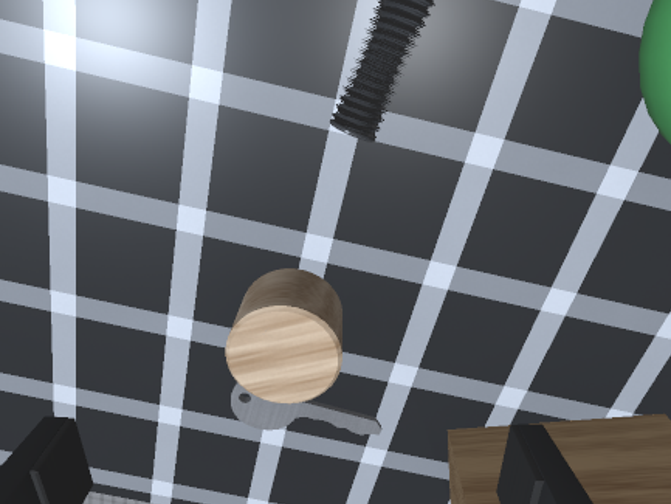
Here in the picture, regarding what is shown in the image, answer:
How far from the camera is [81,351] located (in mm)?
152

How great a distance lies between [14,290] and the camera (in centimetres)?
14.4

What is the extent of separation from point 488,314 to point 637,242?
0.141 ft

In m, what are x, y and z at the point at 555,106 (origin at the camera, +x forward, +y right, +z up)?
(0.123, 0.053, 0.035)

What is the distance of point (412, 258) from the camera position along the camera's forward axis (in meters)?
0.138

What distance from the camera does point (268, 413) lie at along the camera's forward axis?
0.156 metres

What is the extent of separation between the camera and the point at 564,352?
14.9 cm

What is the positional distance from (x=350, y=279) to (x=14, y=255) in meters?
0.098

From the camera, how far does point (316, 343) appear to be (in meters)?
0.121

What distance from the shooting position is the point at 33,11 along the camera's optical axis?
116 mm

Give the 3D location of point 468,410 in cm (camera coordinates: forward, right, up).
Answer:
(15.8, 4.3, -5.2)

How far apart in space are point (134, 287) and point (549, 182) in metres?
0.119

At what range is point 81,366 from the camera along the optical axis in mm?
154
